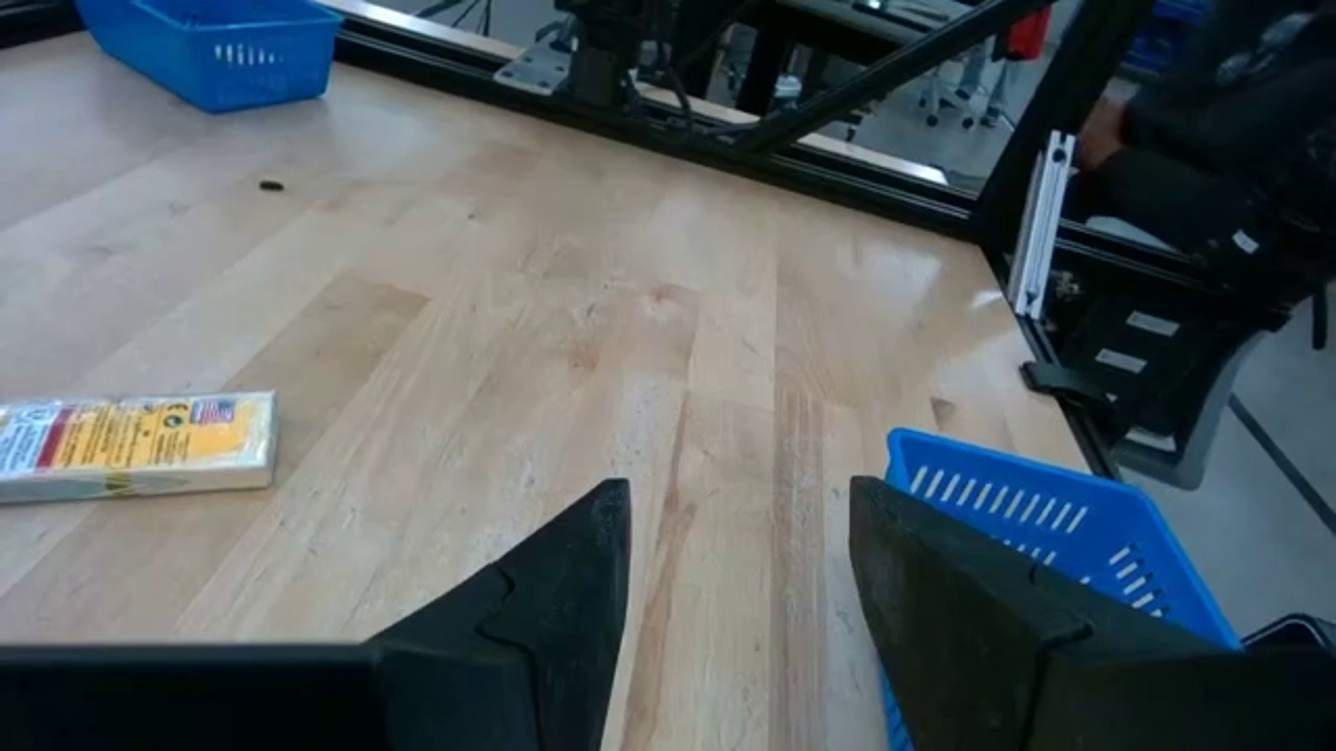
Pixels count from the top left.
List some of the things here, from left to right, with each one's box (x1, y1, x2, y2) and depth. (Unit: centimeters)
1. white rectangular package: [0, 392, 278, 503]; 22.5 cm
2. blue plastic basket: [77, 0, 342, 113]; 41.3 cm
3. blue plastic basket: [883, 430, 1240, 751]; 26.9 cm

